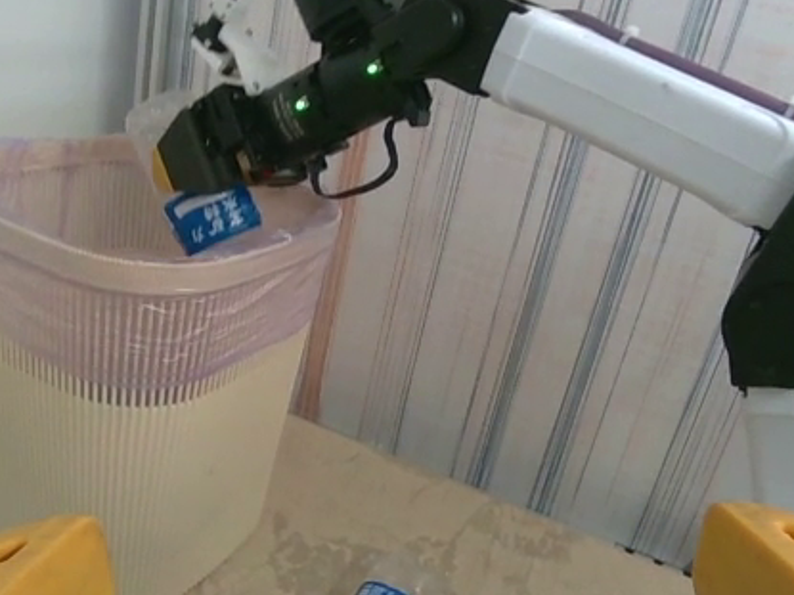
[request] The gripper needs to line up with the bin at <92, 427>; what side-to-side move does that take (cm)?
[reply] Left: 19.4 centimeters
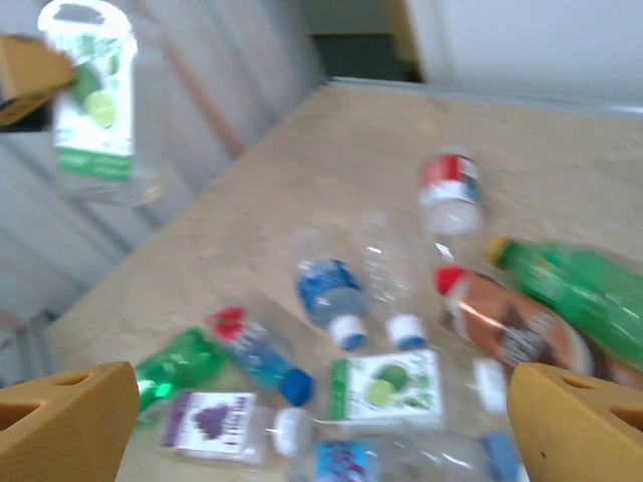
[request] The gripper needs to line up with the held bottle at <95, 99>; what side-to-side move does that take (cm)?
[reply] Left: 14.3 centimeters
